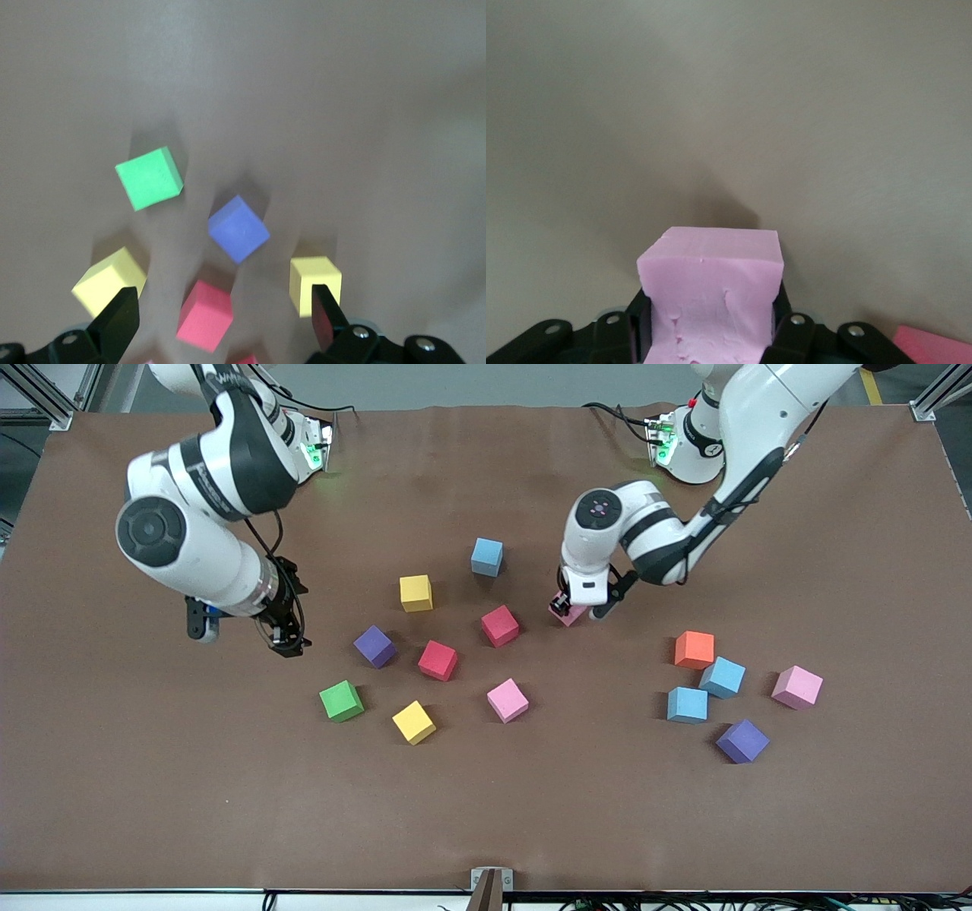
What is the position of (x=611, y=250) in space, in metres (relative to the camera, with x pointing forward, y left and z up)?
(0.212, 0.079, -0.046)

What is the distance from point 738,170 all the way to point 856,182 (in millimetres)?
74

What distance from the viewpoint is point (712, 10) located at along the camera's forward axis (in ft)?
0.616

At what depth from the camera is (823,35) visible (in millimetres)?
186

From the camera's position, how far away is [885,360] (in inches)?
3.59

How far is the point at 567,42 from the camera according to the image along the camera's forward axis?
19.6cm

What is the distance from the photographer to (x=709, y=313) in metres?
0.132

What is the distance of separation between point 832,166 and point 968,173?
0.084 m

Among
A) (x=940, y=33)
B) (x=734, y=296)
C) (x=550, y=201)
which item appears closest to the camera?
(x=734, y=296)

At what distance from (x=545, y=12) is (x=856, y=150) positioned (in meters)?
0.209

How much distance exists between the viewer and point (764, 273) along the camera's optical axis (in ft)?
0.427

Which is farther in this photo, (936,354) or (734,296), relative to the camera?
(936,354)

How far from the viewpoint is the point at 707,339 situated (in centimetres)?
13.3

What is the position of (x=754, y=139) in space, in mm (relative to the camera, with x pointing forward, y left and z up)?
(196, -16, 27)

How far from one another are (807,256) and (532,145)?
0.634 ft

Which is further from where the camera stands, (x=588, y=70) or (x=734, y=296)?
(x=588, y=70)

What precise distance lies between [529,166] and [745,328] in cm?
17.3

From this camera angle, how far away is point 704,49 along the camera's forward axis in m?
0.191

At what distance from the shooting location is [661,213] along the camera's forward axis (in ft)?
0.676

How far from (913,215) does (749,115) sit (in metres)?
0.121

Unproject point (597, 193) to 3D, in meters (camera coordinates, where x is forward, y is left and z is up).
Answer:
(0.207, 0.086, -0.007)

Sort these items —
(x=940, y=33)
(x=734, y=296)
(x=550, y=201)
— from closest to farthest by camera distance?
(x=734, y=296) < (x=940, y=33) < (x=550, y=201)

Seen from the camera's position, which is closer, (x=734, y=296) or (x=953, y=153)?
(x=734, y=296)
